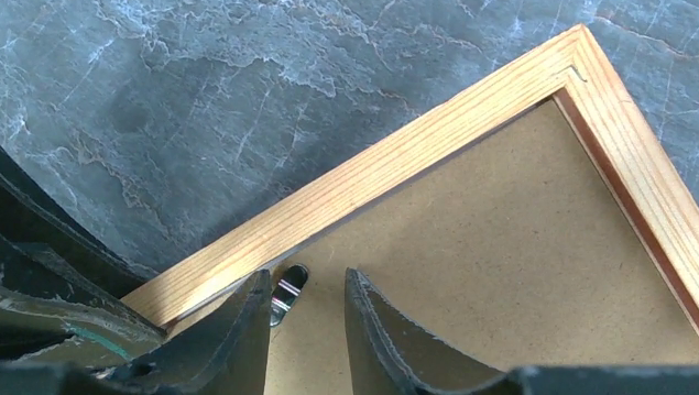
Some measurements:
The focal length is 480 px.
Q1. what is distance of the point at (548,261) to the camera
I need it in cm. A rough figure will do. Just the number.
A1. 15

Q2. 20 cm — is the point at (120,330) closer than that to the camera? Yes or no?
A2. Yes

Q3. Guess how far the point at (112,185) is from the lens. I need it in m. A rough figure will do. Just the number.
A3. 0.17

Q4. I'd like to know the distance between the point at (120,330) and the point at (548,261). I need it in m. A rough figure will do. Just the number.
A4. 0.13

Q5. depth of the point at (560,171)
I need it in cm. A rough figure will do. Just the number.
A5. 15

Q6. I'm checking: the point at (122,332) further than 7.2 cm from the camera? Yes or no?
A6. Yes

